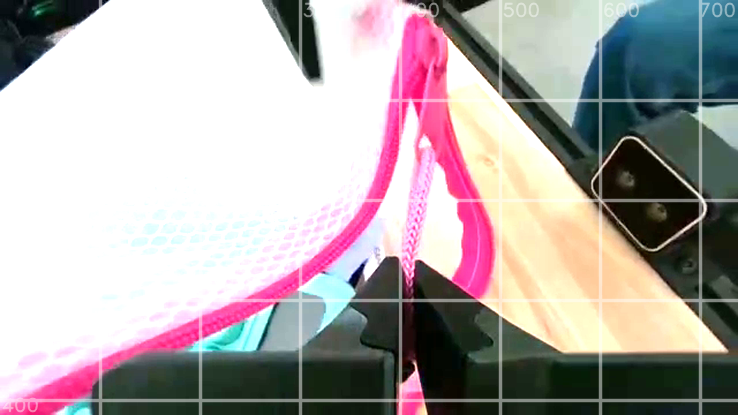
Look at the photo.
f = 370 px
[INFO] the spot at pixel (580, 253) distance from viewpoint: 18.4 centimeters
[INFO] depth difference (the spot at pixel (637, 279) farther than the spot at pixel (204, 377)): 13.9 centimeters
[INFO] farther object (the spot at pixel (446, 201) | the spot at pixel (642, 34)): the spot at pixel (642, 34)
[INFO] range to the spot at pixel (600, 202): 18.6 centimeters
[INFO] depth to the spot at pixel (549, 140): 21.8 centimeters
